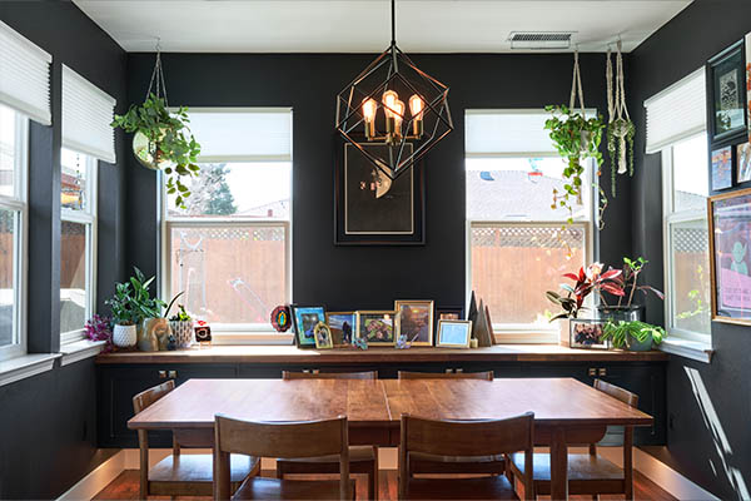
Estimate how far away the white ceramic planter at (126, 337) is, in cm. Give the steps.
Endpoints: (112, 336), (137, 336)
Actual span ≈ 17.3 cm
Span in pixels = 137 - 112 = 25 px
Focal length ≈ 570 px
Depth = focal length · actual span / span in pixels = 570 · 17.3 / 25 = 394.4 cm
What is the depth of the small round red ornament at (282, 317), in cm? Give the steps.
Endpoints: (281, 304), (281, 332)
Actual span ≈ 20.6 cm
Span in pixels = 332 - 304 = 28 px
Depth = focal length · actual span / span in pixels = 570 · 20.6 / 28 = 419.4 cm
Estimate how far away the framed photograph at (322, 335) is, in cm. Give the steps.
Endpoints: (320, 321), (325, 349)
Actual span ≈ 20.0 cm
Span in pixels = √((325 - 320)² + (349 - 321)²) = 28 px
Depth = focal length · actual span / span in pixels = 570 · 20.0 / 28 = 407.1 cm
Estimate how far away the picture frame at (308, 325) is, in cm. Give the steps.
Endpoints: (308, 306), (308, 347)
Actual span ≈ 29.9 cm
Span in pixels = 347 - 306 = 41 px
Depth = focal length · actual span / span in pixels = 570 · 29.9 / 41 = 415.7 cm
